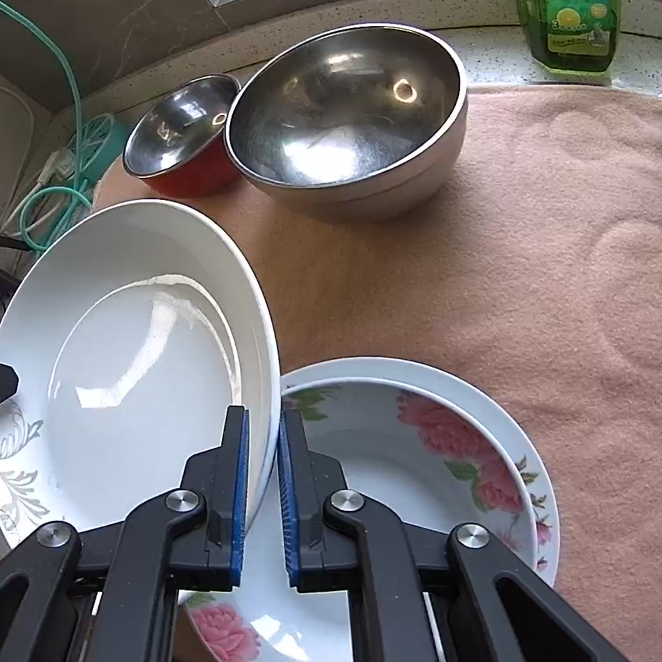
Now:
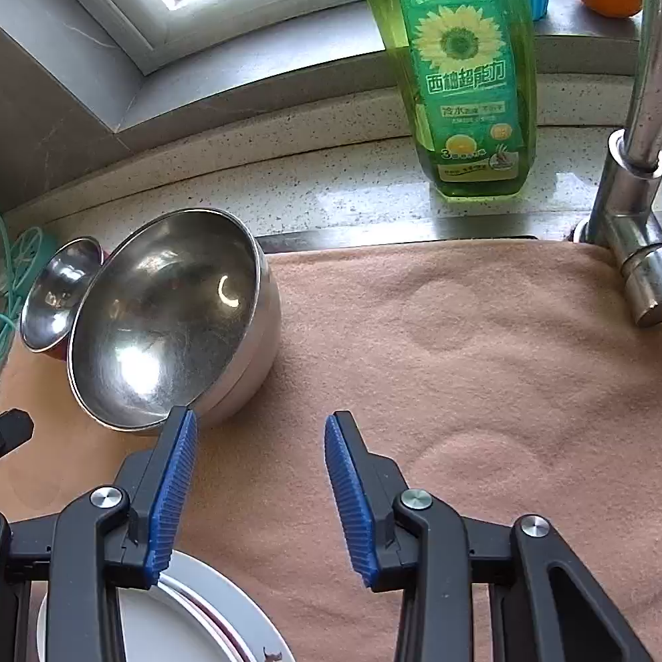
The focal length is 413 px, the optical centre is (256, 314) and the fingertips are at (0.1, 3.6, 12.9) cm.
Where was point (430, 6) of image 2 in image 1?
out of view
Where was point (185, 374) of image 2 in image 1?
[374, 157]
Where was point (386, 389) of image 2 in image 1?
[555, 185]
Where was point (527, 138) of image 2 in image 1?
[615, 22]
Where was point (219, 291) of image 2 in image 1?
[395, 93]
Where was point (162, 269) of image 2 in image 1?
[335, 73]
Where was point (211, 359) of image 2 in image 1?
[403, 141]
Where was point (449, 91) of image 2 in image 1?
out of view
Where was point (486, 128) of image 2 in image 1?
[588, 6]
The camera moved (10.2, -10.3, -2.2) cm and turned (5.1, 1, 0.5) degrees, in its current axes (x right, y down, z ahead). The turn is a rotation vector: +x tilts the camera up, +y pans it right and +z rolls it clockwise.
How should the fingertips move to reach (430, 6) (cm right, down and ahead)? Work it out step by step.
Match in image 1: out of view, so can't triangulate
Estimated depth ≈ 14.5 cm
Right of the camera ≈ 8.4 cm
Down from the camera ≈ -15.0 cm
From the fingertips = (right, down, depth) − fingertips = (8.4, -15.0, 14.5) − (0.1, 3.6, 12.9) = (8.3, -18.6, 1.6) cm
Would closing now pinch that exact spot? no
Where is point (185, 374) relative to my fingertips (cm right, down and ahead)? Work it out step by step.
Match in image 1: (374, 157)
Lens distortion: large, but it mostly cancels out here
Corrected for the turn = (374, 157) rotated by (-5.1, -1, -0.5) degrees = (362, 197)
Parallax in x = 362 − 185 = 177 px
Pixels from centre = 362 − 256 = 106 px
Depth = (focal length × move right − pixels from centre × move ahead) ÷ parallax = (413 × 10.2 − 106 × (-2.2)) ÷ 177 = (4212.6 − (-233.2)) ÷ 177 = 4445.8 ÷ 177 = 25.1 cm
Right of the camera = (x − centre x) × depth ÷ focal length = (185 − 256) × 25.1 ÷ 413 = -4.3 cm
Down from the camera = (y − centre y) × depth ÷ focal length = (374 − 314) × 25.1 ÷ 413 = 3.6 cm
From the fingertips = (right, down, depth) − fingertips = (-4.3, 3.6, 25.1) − (0.1, 3.6, 12.9) = (-4.4, 0.0, 12.2) cm
Would closing now pinch that exact spot? no
